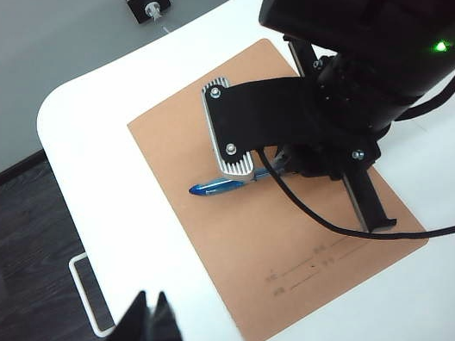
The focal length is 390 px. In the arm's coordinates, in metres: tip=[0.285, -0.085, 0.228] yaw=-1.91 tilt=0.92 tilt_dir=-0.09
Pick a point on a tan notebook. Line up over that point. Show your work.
Tan notebook: pixel (276, 265)
Going straight down, the gripper lands at: (269, 308)
Gap right in the image ≈ 0.009 m
Gap up in the image ≈ 0.036 m
Image right, in the arm's axes = (cos(yaw), sin(yaw)) = (cos(-1.91), sin(-1.91)) = (-0.333, -0.943)
Image up, in the arm's axes = (-sin(yaw), cos(yaw)) = (0.943, -0.333)
Move = gap right × image right + gap up × image up = 0.009 × (-0.333, -0.943) + 0.036 × (0.943, -0.333) = (0.031, -0.020) m
New position = tip + move = (0.285, -0.085) + (0.031, -0.020) = (0.316, -0.105) m
Length of the move = √(0.031² + (-0.020)²) = 0.037 m
Lined up already (within 0.02 m)? 0.037 ≥ 0.02, so no
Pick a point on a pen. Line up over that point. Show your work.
Pen: pixel (220, 185)
Going straight down, the gripper lands at: (269, 308)
Gap right in the image ≈ -0.040 m
Gap up in the image ≈ 0.109 m
Image right, in the arm's axes = (cos(yaw), sin(yaw)) = (cos(-1.91), sin(-1.91)) = (-0.333, -0.943)
Image up, in the arm's axes = (-sin(yaw), cos(yaw)) = (0.943, -0.333)
Move = gap right × image right + gap up × image up = -0.040 × (-0.333, -0.943) + 0.109 × (0.943, -0.333) = (0.116, 0.001) m
New position = tip + move = (0.285, -0.085) + (0.116, 0.001) = (0.401, -0.084) m
Length of the move = √(0.116² + 0.001²) = 0.116 m
Lined up already (within 0.02 m)? 0.116 ≥ 0.02, so no
